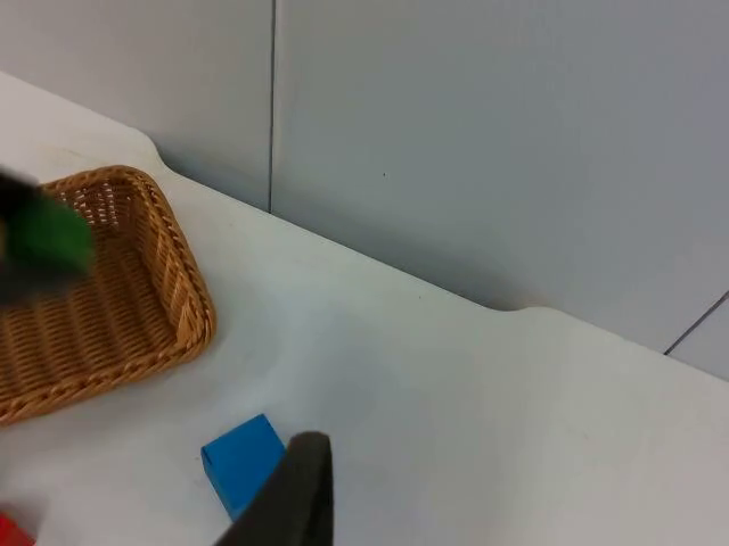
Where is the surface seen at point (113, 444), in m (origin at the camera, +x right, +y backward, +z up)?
(-0.186, -0.520, -0.113)

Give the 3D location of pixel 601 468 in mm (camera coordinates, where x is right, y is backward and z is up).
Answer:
(190, -559, -140)

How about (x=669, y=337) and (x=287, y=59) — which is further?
(x=669, y=337)

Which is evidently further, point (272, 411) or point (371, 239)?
point (371, 239)

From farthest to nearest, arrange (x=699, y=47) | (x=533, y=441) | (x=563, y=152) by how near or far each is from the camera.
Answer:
(x=533, y=441), (x=563, y=152), (x=699, y=47)

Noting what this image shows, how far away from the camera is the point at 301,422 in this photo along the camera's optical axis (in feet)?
1.80

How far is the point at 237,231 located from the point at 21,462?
26.1 cm

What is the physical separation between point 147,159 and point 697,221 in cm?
48.5

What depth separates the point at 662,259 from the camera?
1.772ft

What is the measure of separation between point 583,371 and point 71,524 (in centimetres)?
42.2

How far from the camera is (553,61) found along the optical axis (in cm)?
44.8

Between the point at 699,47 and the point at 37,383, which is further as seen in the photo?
the point at 37,383

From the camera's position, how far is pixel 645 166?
1.573ft

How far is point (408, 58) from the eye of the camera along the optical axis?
1.615 ft

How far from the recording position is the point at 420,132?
542 millimetres

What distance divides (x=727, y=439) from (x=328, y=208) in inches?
15.88

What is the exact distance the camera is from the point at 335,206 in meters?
0.66

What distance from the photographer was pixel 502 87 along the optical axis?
0.48 meters

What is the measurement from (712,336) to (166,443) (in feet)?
1.47

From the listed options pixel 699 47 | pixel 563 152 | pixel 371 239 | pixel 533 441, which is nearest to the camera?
pixel 699 47

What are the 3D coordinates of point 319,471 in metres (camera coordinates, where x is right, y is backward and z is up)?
(-0.006, -0.099, -0.025)

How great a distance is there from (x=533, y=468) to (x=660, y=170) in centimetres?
24.4

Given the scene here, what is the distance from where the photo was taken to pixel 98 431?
1.717 ft
